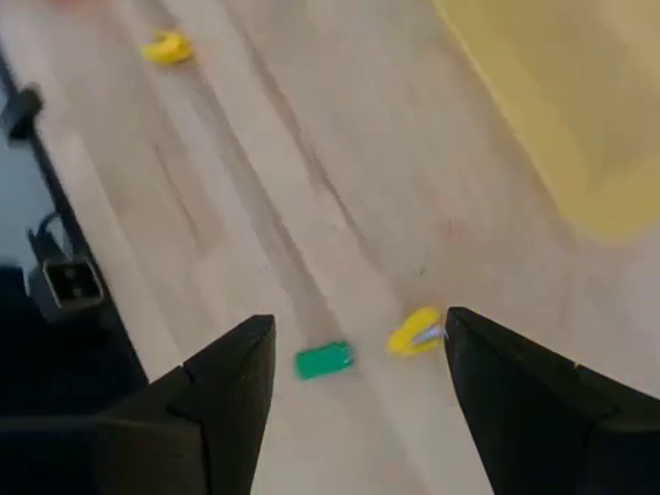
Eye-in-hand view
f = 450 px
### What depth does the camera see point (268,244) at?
Its depth is about 0.334 m.

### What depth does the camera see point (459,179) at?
Its depth is about 0.284 m.

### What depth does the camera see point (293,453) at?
Its depth is about 0.330 m.

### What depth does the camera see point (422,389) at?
Its depth is about 0.295 m.

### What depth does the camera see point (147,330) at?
Its depth is about 0.377 m.

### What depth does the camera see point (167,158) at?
Its depth is about 0.366 m.

